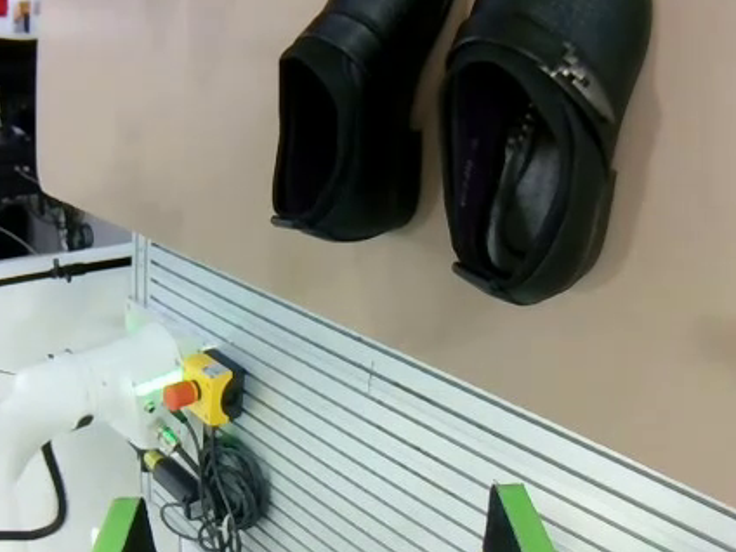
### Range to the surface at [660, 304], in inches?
13.2 in

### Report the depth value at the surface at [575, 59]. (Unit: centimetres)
27.8 cm

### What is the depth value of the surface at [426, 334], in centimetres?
45.4 cm

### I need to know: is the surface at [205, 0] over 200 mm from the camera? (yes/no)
yes

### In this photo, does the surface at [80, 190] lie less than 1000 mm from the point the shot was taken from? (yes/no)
yes

